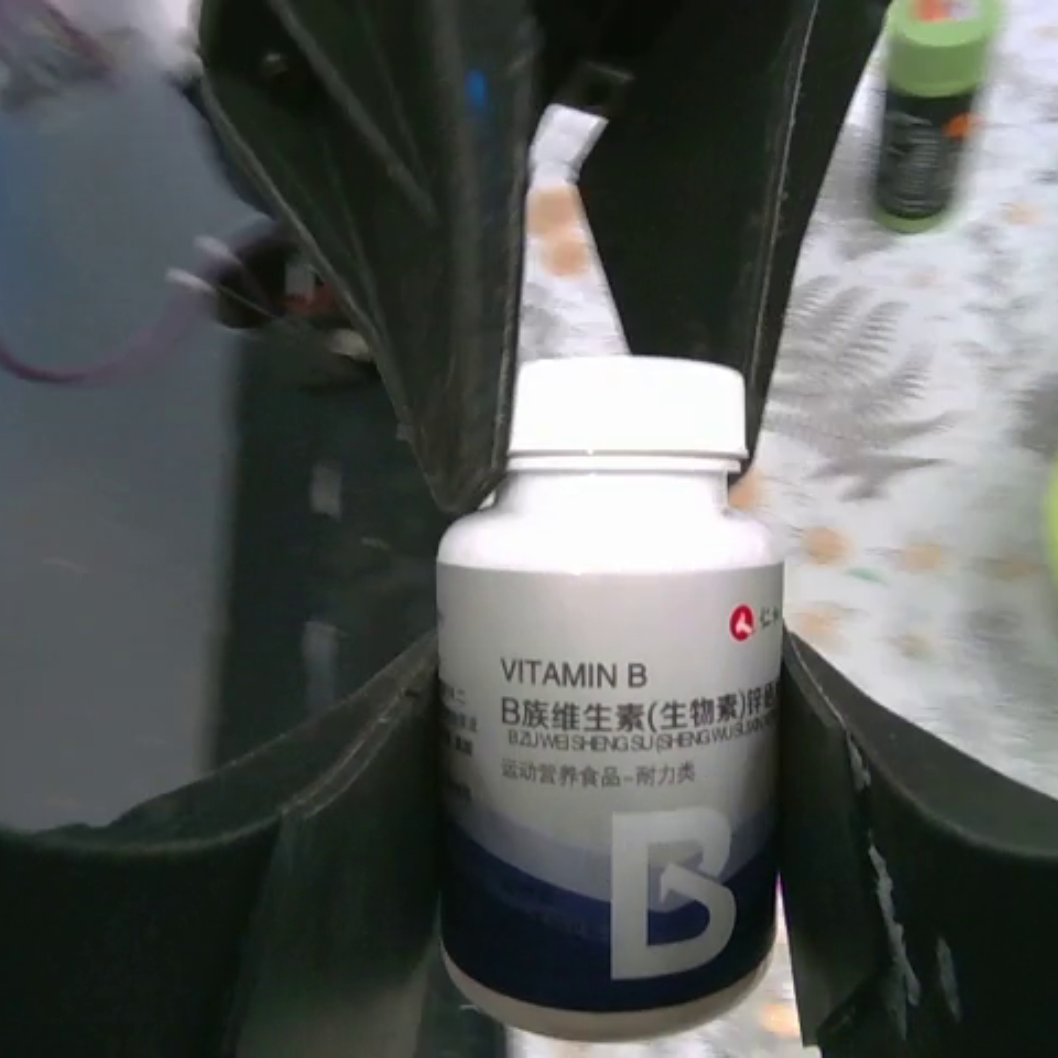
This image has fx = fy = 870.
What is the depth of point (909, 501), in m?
0.385
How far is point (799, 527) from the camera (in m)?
0.388
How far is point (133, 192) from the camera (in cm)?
58.4
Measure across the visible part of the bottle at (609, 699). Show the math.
Real span ≈ 4.5 cm
Opposite edges: (444, 699), (776, 699)
Span in pixels = 776 - 444 = 332 px
